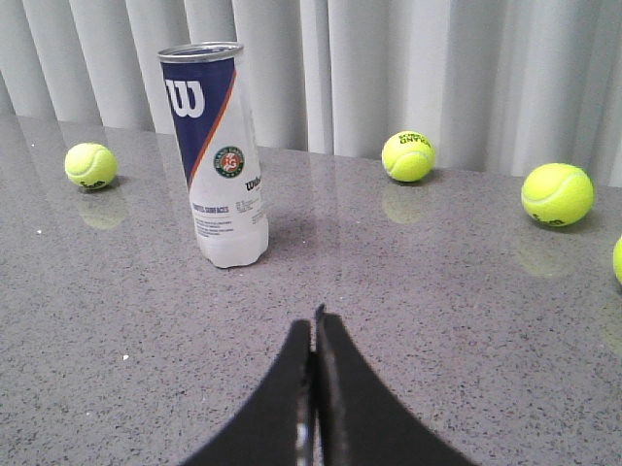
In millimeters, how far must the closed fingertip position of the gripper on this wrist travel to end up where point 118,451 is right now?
251

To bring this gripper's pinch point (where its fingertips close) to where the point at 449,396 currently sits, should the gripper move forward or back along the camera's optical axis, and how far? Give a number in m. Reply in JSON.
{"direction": "forward", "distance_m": 0.211}

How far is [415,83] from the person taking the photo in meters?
0.665

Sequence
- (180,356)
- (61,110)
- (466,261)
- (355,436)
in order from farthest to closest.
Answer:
(61,110) > (466,261) > (180,356) > (355,436)

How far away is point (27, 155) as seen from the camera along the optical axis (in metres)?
0.849

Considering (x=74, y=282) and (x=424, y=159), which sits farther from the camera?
(x=424, y=159)

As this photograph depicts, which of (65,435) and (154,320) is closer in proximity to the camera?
(65,435)

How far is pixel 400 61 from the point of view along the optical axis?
2.199 feet

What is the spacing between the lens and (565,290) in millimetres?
423

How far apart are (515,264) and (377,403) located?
430 millimetres

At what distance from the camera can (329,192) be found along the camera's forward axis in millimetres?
642

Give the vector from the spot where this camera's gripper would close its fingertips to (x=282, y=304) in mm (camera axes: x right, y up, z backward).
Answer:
(-26, -42, -312)

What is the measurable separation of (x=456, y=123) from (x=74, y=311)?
20.58 inches

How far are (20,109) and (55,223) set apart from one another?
0.641m

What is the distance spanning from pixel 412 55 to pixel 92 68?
642 mm

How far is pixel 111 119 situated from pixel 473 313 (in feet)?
2.803

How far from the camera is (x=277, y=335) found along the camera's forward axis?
39.2cm

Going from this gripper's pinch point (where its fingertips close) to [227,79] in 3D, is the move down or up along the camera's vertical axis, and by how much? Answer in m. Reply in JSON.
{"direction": "up", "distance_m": 0.147}

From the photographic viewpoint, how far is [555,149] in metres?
0.621

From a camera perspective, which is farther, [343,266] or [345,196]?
[345,196]

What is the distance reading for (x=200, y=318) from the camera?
417 mm

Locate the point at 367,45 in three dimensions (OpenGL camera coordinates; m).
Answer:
(0.083, 0.246, -0.669)

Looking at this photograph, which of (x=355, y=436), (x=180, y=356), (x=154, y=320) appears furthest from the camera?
(x=154, y=320)

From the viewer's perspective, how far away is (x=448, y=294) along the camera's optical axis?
42.7 centimetres

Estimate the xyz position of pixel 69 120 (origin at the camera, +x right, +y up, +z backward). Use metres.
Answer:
(-0.511, 0.216, -1.033)

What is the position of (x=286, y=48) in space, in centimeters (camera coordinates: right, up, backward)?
(-3.3, 26.5, -73.3)

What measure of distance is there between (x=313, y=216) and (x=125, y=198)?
10.59 inches
